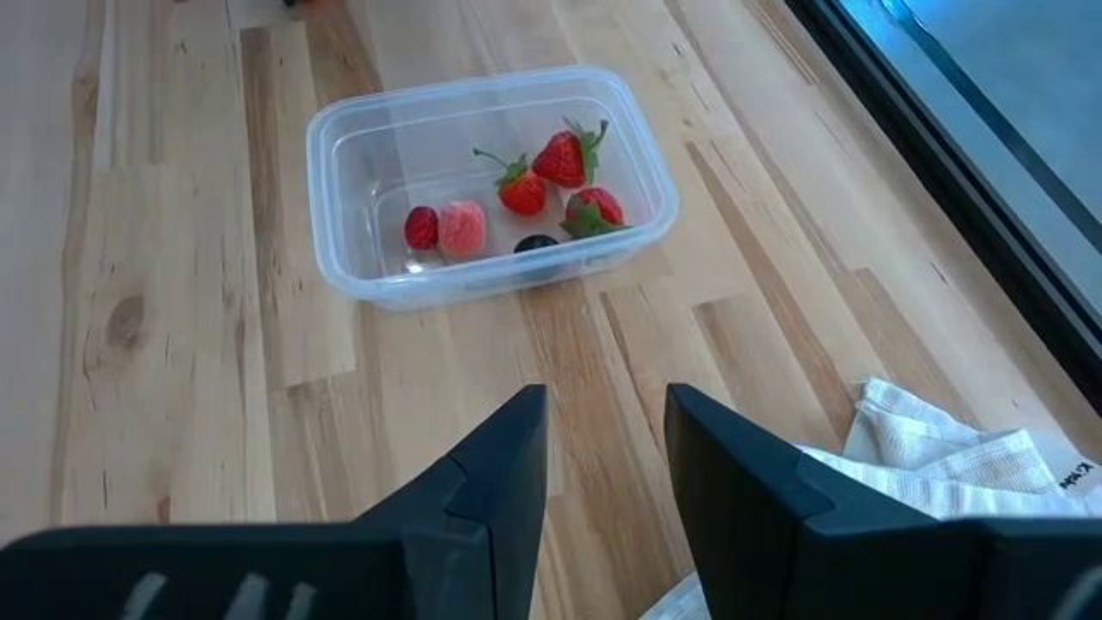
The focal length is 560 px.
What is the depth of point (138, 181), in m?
0.321
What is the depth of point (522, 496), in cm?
7.5
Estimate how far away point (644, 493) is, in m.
0.262
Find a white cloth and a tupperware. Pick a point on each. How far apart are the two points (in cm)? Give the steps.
White cloth: pixel (961, 472), depth ~ 25.2 cm
Tupperware: pixel (391, 140), depth ~ 31.5 cm
Gap across the image ~ 32.6 cm
Depth gap = 31.5 - 25.2 = 6.3 cm
Straight-line distance = sqrt(gap across the image**2 + depth gap**2) = sqrt(32.6**2 + 6.3**2) = 33.2 cm
